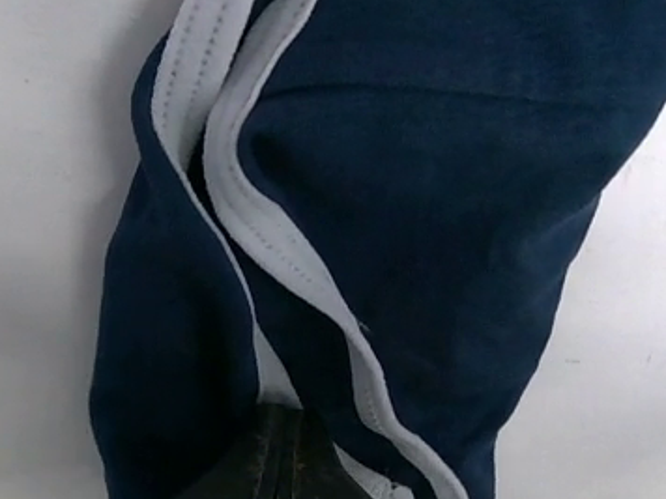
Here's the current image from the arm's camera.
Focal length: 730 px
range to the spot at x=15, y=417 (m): 0.12
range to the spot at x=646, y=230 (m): 0.17
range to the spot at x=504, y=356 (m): 0.15
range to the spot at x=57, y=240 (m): 0.11
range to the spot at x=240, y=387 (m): 0.12
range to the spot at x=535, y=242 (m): 0.14
